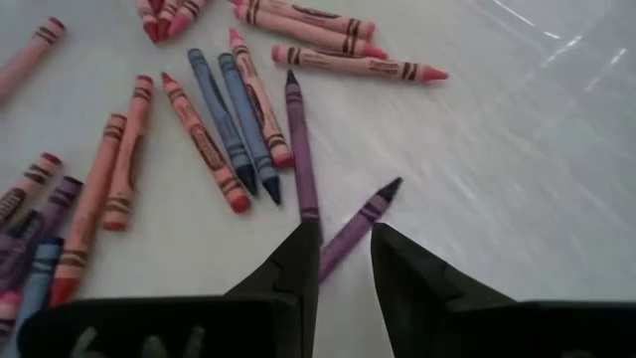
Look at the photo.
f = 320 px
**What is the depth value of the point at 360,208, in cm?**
Looks like 15.0 centimetres.

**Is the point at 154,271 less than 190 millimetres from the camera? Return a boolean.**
True

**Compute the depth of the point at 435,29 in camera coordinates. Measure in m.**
Somewhere near 0.197 metres.

